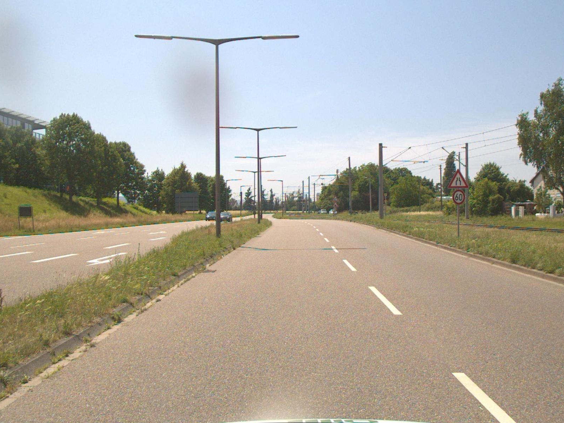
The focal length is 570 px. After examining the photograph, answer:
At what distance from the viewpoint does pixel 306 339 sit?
6.66 meters

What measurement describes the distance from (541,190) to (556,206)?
10.1 meters

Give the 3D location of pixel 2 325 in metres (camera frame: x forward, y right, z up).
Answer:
(6.47, -3.11, -1.21)

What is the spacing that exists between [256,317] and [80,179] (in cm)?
6547

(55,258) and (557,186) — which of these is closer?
(55,258)

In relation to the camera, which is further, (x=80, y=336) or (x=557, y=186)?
(x=557, y=186)

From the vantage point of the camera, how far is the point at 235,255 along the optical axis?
18887 mm

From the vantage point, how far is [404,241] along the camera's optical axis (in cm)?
2378

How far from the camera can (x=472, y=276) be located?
1256cm

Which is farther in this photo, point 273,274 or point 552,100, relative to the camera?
point 552,100

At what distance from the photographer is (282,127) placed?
2124 inches

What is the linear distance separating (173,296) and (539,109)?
52.3 m

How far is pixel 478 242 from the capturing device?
1826 centimetres

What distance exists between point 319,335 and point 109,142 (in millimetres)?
78013

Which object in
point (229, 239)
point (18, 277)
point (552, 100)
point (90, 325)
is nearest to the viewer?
point (90, 325)

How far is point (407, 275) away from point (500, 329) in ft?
18.8

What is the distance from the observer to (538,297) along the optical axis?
31.6 ft

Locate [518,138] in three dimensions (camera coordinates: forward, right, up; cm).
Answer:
(5485, 2312, 680)

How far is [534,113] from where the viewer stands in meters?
54.0

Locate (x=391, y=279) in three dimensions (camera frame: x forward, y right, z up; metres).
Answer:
(12.21, 2.37, -1.39)

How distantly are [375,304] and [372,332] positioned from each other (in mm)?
2102

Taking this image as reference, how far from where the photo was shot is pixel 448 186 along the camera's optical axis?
22.2m

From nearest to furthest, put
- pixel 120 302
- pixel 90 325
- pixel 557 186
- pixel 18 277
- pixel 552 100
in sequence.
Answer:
pixel 90 325, pixel 120 302, pixel 18 277, pixel 552 100, pixel 557 186
